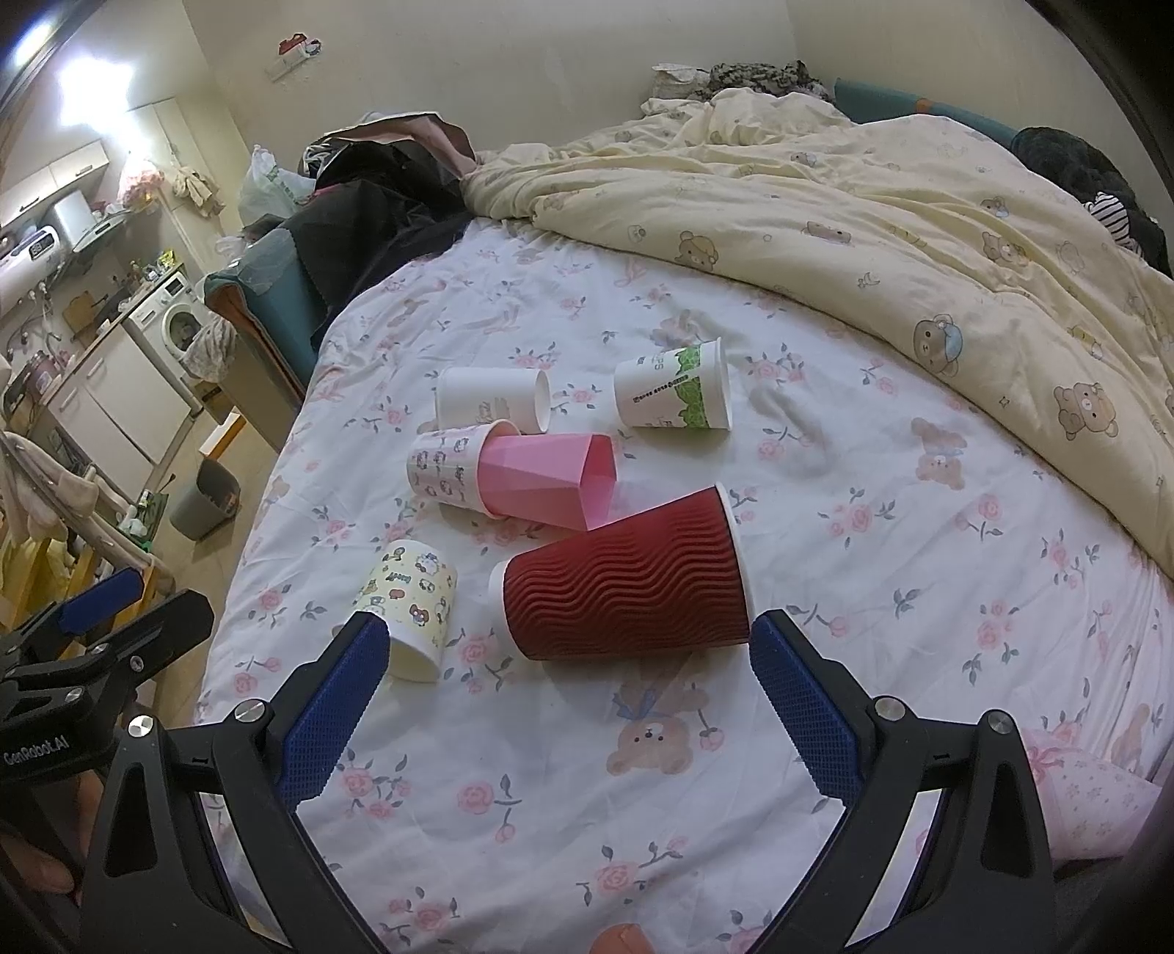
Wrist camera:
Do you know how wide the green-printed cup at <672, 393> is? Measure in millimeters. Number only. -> 58
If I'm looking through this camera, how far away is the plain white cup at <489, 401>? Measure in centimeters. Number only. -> 34.9
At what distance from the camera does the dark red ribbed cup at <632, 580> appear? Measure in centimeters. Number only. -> 20.5
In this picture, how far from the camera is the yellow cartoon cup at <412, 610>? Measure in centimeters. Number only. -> 24.0
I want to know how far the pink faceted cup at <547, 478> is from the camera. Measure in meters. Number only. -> 0.278
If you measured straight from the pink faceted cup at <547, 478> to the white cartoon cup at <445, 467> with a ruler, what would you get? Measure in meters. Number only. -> 0.082
